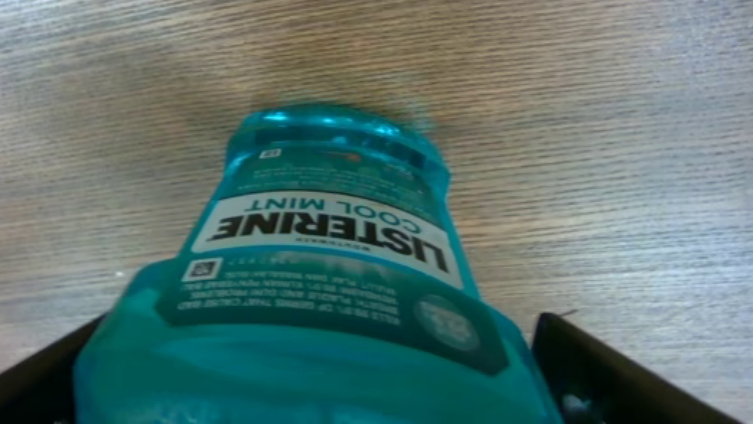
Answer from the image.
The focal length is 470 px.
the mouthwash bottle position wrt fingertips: 0cm to the left / 2cm up / 2cm back.
